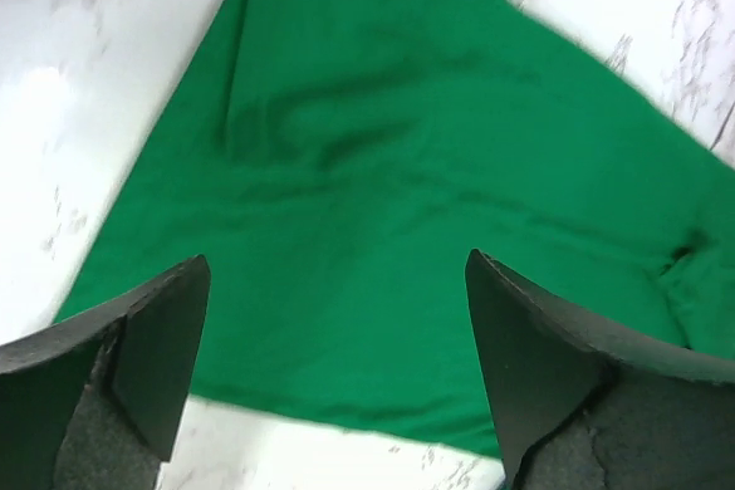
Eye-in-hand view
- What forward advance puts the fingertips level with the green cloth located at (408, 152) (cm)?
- 13.1 centimetres along the approach axis.
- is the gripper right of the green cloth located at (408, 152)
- No
